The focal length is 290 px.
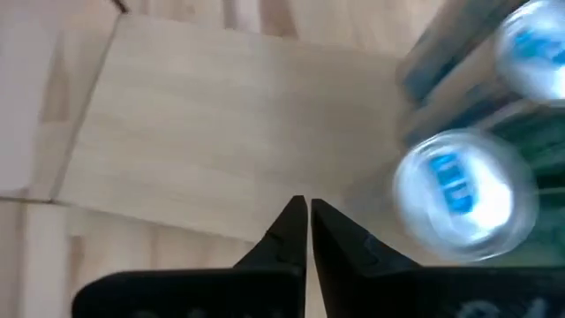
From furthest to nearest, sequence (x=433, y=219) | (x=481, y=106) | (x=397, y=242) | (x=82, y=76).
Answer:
(x=82, y=76) > (x=397, y=242) > (x=481, y=106) > (x=433, y=219)

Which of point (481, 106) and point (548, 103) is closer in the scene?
point (548, 103)

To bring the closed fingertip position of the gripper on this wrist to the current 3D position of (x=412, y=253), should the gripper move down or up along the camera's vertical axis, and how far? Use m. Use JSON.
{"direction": "down", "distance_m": 0.062}

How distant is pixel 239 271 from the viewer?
0.035m

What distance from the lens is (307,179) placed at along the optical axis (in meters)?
0.255

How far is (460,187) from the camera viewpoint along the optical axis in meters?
0.119

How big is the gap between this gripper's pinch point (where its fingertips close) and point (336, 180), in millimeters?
149

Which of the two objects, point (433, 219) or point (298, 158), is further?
point (298, 158)

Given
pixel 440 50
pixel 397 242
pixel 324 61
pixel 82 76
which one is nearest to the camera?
pixel 440 50

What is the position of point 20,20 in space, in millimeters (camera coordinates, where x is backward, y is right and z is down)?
(-343, -322, -166)

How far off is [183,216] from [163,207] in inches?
0.78

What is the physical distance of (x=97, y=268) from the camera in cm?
28.0

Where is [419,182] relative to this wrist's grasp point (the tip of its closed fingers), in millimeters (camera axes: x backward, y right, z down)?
(-14, 47, -8)

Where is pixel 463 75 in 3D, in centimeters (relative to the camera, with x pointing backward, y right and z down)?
(-15.6, 9.7, -4.6)

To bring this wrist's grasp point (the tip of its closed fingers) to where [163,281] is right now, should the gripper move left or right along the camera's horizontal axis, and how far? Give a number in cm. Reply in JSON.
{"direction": "left", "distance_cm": 2.5}

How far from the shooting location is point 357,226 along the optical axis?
0.255 feet

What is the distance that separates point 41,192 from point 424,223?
363 millimetres

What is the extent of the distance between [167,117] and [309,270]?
199 mm

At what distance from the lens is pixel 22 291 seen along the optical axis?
0.909 feet

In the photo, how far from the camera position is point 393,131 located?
0.264 meters

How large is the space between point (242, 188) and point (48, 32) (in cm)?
31.6

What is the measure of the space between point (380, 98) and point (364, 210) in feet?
0.350

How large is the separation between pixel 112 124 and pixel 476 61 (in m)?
0.290

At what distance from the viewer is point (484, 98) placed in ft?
0.466

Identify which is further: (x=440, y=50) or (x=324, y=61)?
(x=324, y=61)

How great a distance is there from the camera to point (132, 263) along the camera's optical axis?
0.280m

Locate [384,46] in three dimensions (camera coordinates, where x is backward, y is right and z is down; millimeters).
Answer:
(-328, 112, -129)
